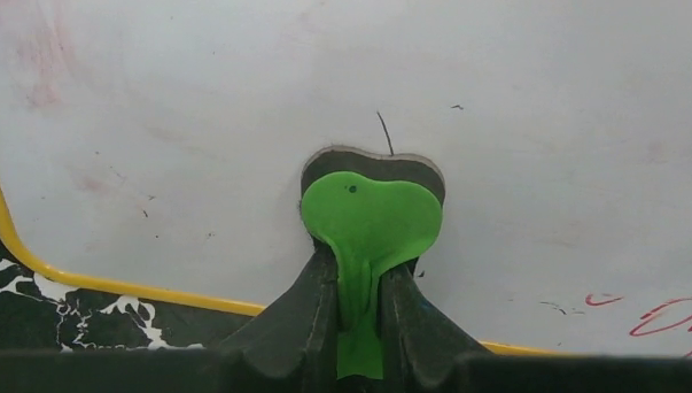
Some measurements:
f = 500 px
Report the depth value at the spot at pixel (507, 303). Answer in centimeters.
16.3 cm.
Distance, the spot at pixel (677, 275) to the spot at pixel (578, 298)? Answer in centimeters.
3.0 cm.
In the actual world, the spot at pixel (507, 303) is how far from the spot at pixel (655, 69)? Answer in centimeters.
8.4 cm.
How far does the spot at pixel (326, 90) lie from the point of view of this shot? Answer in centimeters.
12.9 cm.
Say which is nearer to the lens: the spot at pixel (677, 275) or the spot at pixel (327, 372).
The spot at pixel (327, 372).
